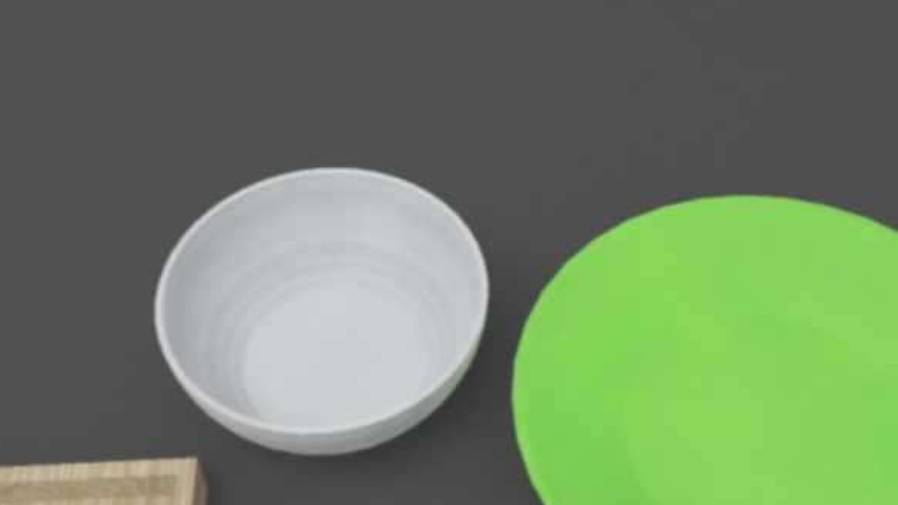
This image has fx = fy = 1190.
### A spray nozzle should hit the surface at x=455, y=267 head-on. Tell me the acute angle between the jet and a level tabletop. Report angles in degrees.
21

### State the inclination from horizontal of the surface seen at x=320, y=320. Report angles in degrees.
0

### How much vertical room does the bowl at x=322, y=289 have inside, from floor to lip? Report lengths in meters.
0.038

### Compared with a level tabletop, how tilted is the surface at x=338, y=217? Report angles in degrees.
67

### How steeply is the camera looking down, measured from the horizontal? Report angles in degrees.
51

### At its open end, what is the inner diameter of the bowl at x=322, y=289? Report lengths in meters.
0.095

